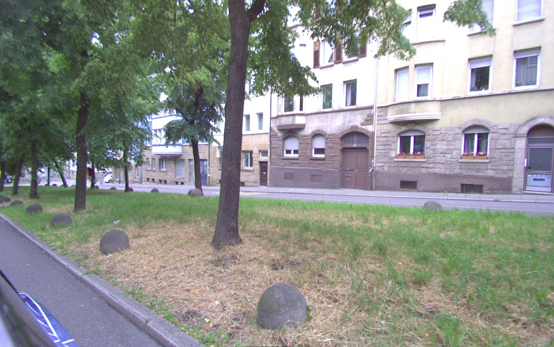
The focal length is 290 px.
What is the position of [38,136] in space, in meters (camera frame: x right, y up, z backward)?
(-12.51, 1.86, -15.37)

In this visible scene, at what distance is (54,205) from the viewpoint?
1233cm

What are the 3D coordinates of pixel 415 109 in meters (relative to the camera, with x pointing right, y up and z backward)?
(7.97, 3.42, -16.11)

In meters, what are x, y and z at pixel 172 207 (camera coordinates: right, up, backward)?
(-3.19, -1.08, -9.15)

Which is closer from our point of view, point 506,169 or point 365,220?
point 365,220

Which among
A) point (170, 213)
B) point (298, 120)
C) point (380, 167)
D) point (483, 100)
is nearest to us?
point (170, 213)

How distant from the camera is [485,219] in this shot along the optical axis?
608cm

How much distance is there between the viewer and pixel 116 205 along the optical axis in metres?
10.3

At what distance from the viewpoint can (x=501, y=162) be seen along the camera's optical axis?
46.0 ft

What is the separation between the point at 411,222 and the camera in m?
5.94

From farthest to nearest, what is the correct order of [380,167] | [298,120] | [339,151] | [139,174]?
[139,174]
[298,120]
[339,151]
[380,167]

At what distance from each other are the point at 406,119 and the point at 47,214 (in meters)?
17.2

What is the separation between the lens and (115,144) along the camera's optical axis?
53.5ft

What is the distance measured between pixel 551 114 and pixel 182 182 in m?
31.0

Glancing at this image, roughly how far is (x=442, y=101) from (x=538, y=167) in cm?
522

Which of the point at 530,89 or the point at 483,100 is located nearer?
the point at 530,89

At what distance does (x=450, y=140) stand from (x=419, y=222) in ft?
38.8

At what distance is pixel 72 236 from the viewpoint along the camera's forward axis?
670 cm

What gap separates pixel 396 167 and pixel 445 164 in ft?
8.31

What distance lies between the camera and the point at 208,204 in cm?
977

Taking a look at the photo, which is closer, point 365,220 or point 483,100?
point 365,220

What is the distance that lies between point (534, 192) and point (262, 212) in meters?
13.3

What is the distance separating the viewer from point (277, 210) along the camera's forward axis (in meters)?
8.26
